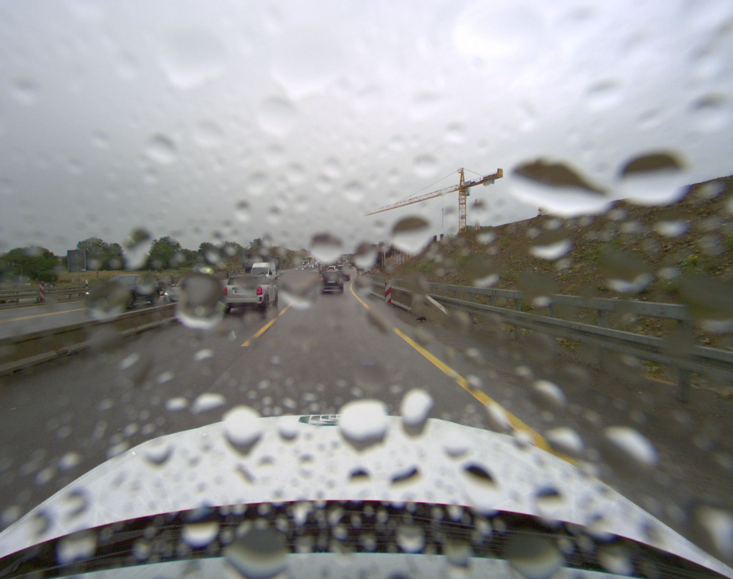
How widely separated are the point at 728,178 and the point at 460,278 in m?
12.1

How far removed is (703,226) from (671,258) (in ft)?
6.00

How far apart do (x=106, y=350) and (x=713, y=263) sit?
15.3 meters

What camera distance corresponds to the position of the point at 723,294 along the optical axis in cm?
967

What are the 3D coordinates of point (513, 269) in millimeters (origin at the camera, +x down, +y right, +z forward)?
(-1070, 7403, 20295)

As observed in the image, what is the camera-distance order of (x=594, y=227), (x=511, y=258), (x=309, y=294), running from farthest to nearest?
(x=309, y=294) > (x=511, y=258) > (x=594, y=227)

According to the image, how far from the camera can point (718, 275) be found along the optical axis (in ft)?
34.0

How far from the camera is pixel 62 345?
6.74 m

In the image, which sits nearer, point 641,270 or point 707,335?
point 707,335

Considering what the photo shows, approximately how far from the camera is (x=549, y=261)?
18.3 metres

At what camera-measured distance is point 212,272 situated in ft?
44.1

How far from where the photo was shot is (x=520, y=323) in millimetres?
8187

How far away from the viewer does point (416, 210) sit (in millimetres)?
16499

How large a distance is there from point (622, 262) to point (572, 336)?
9755 mm

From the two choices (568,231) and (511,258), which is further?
(511,258)

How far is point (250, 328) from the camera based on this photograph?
13647 mm

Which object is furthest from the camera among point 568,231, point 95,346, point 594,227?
point 568,231

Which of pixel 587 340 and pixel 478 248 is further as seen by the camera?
pixel 478 248

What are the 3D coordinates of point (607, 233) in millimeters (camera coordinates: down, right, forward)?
(-2428, 10268, 17422)

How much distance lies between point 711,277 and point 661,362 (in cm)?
788

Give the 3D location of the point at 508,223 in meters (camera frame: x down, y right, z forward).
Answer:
(-5.36, 11.17, 31.49)

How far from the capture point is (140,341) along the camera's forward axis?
8.37 m

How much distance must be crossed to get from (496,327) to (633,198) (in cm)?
1213
